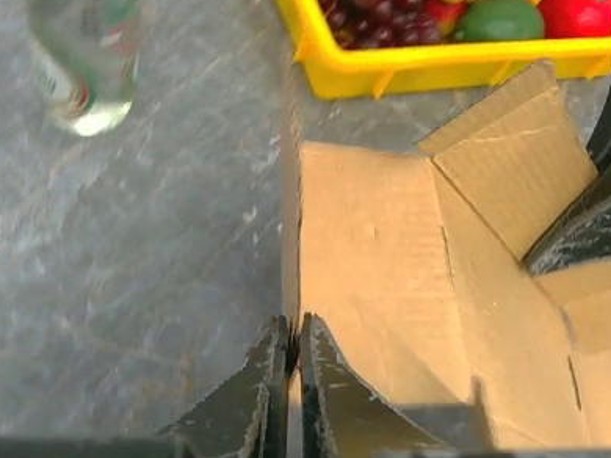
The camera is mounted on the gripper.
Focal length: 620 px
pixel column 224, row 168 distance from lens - 455 mm
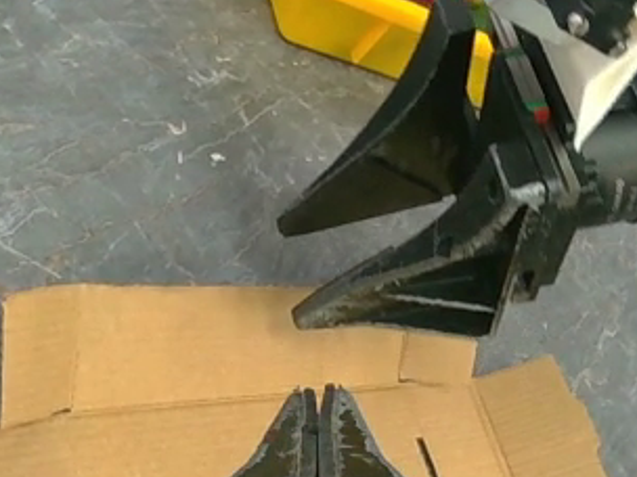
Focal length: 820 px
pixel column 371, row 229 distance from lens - 472 mm
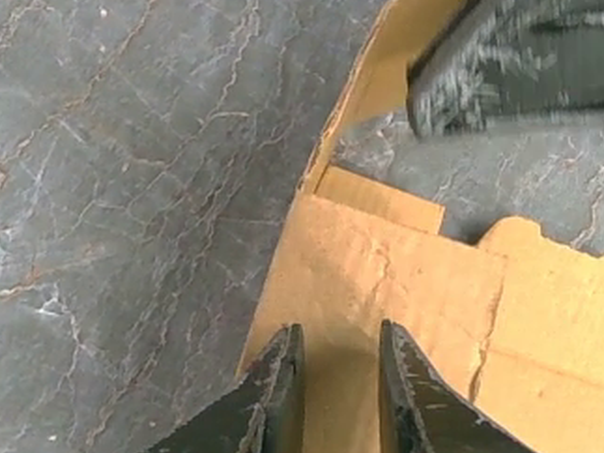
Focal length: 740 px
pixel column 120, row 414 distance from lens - 227 mm
